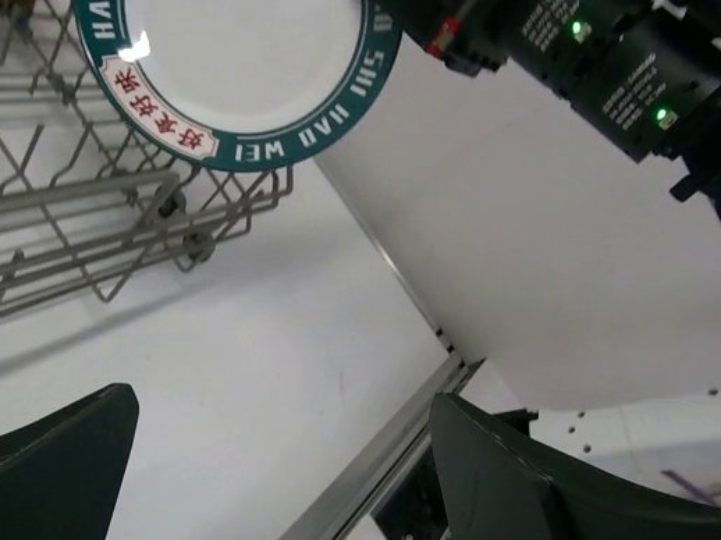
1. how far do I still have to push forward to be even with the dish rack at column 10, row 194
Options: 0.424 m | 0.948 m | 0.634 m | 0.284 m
0.284 m
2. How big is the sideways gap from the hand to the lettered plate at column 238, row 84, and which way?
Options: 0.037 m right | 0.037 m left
0.037 m left
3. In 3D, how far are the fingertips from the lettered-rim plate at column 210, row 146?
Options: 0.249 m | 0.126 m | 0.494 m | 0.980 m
0.249 m
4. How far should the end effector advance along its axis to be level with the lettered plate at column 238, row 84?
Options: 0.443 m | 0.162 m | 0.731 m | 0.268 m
0.268 m
